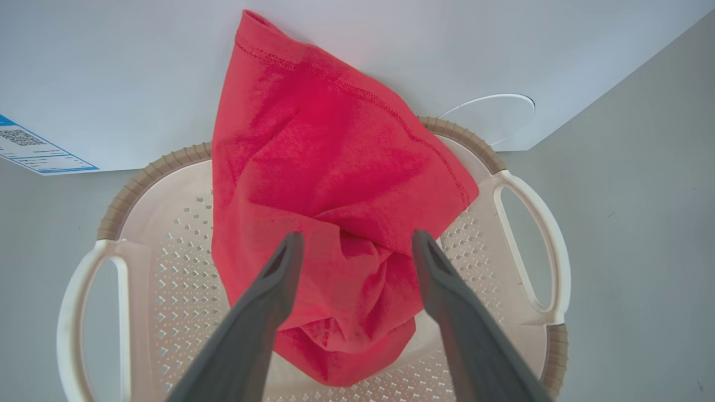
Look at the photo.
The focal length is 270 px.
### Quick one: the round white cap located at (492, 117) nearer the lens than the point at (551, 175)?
yes

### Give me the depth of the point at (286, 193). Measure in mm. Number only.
181

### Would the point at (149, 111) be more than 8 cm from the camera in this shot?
yes

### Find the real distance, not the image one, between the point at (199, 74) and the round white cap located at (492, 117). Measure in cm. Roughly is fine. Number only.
26

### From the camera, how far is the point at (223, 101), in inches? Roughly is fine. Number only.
7

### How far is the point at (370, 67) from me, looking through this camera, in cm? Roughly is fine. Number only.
19

